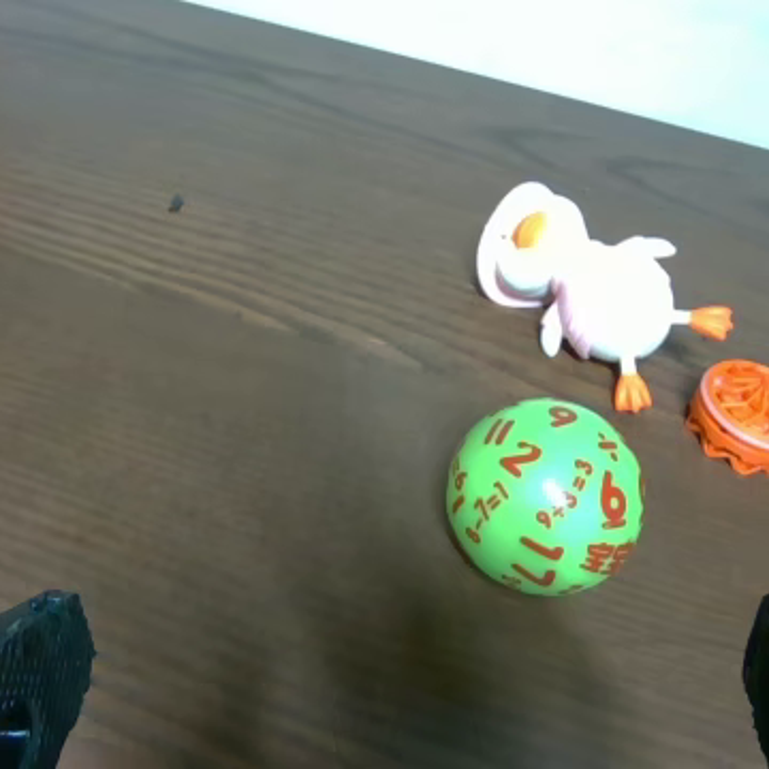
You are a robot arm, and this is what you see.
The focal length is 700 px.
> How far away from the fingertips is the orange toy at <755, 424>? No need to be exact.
25 centimetres
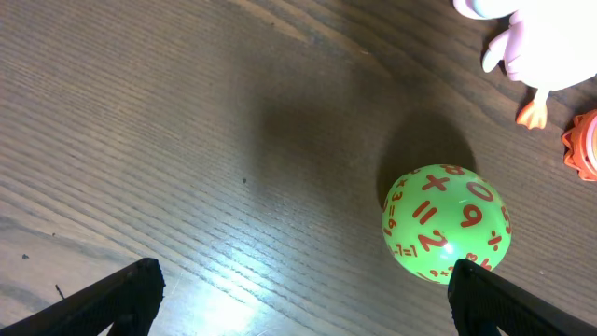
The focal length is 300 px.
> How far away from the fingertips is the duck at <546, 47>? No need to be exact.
19 centimetres
